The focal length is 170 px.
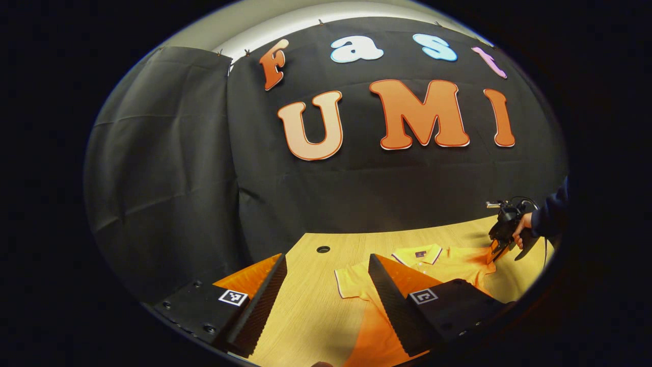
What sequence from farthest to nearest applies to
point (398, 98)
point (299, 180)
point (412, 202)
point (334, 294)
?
1. point (299, 180)
2. point (412, 202)
3. point (398, 98)
4. point (334, 294)

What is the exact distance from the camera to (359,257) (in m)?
0.53

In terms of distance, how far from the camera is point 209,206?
2.007ft

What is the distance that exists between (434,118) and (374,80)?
0.977ft

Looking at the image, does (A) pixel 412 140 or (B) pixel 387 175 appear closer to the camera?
(A) pixel 412 140

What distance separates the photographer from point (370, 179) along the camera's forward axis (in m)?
0.65

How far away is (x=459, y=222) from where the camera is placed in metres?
0.56

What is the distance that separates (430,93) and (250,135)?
858 mm

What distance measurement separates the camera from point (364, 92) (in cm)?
54.9

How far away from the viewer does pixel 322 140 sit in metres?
0.67

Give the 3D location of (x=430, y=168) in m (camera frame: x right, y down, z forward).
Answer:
(0.423, -0.084, 0.557)

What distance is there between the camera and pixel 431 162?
548mm

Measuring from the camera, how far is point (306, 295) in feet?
1.20

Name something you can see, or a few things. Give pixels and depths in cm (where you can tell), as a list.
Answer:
- worktop (315, 316)
- shirt (437, 262): 36.7 cm

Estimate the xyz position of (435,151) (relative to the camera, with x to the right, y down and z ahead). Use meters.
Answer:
(0.436, -0.159, 0.528)

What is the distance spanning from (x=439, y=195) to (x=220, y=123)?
1127 millimetres

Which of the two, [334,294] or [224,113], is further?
[224,113]

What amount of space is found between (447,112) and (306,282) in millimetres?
860
